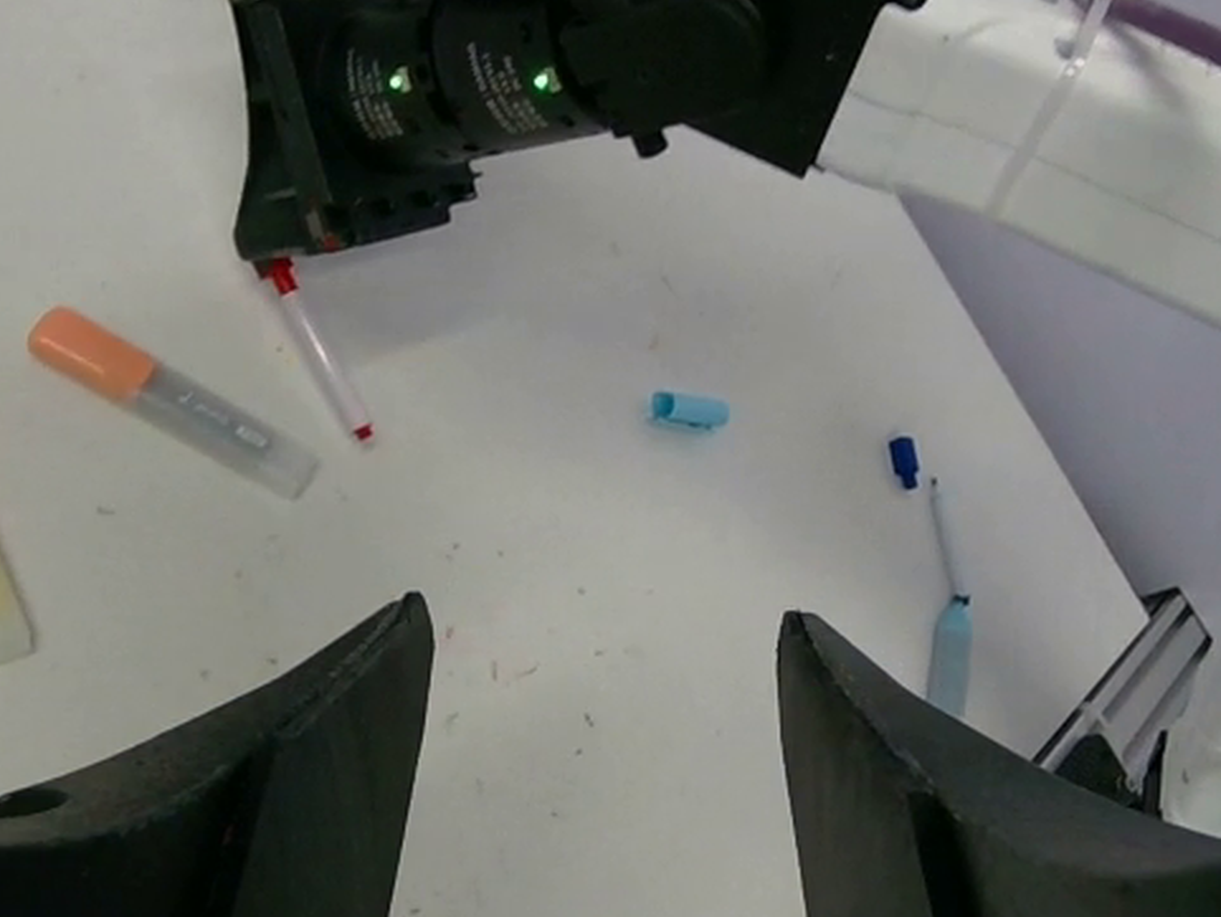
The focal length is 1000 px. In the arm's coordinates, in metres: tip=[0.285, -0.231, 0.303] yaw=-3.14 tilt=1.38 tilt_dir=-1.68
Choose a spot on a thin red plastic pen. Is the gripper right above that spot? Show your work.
Thin red plastic pen: pixel (317, 360)
Where the gripper would land: (232, 846)
Gap right in the picture: about -0.006 m (measured in the arm's xy plane; from this camera angle, the point appears right of the landing spot)
Gap up in the picture: about 0.213 m
Picture right, in the arm's axes = (cos(yaw), sin(yaw)) = (cos(-3.14), sin(-3.14)) = (-1.000, -0.002)
Picture up, in the arm's axes = (-sin(yaw), cos(yaw)) = (0.002, -1.000)
Move = gap right * picture right + gap up * picture up = -0.006 * (-1.000, -0.002) + 0.213 * (0.002, -1.000) = (0.006, -0.213) m
New position = tip + move = (0.285, -0.231) + (0.006, -0.213) = (0.291, -0.444) m
Length of the move = sqrt(0.006^2 + (-0.213)^2) = 0.213 m
Lined up (within 0.02 m)? 0.213 >= 0.02, so no
